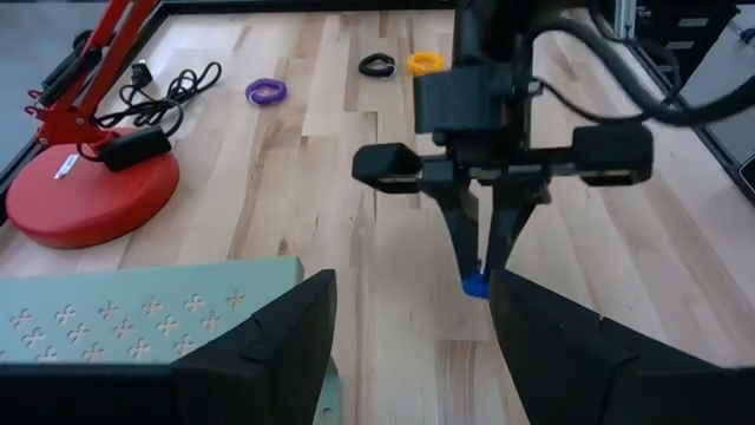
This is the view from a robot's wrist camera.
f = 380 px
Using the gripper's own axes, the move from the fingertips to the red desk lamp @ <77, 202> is 0.290 metres to the left, 0.052 metres down and 0.234 metres forward.
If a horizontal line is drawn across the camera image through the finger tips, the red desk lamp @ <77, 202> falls above it.
